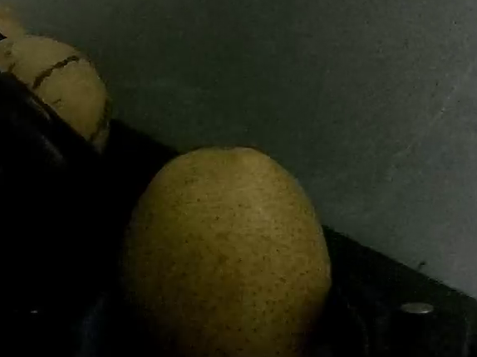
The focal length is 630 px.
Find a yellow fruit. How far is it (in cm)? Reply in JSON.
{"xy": [223, 266], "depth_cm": 11.9}
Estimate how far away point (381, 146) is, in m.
0.21
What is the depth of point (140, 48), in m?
0.23
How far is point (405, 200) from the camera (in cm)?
21.7
